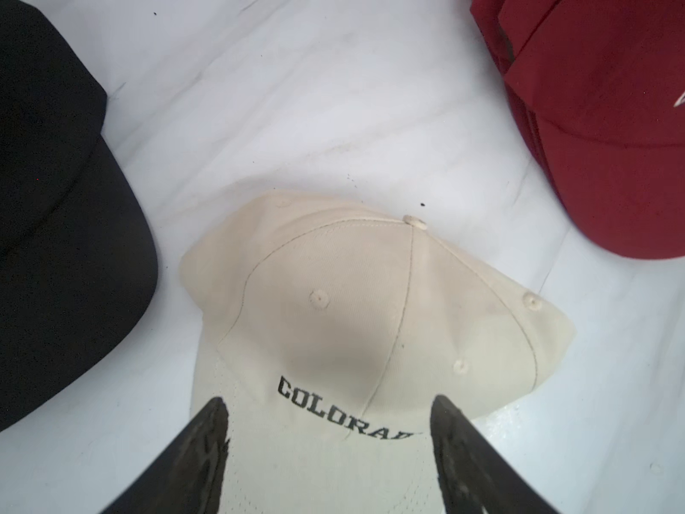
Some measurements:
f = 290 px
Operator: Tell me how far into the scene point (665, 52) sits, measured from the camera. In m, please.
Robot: 0.167 metres
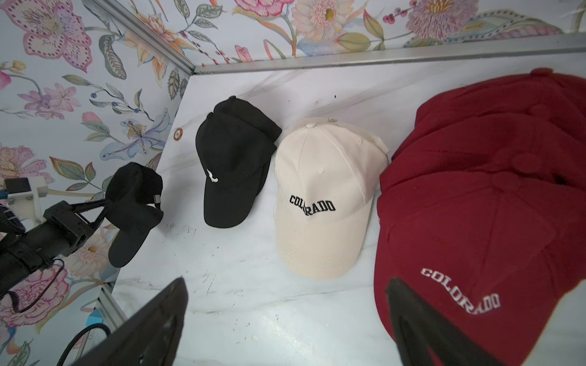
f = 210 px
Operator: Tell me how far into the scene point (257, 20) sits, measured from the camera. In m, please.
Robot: 0.453 metres
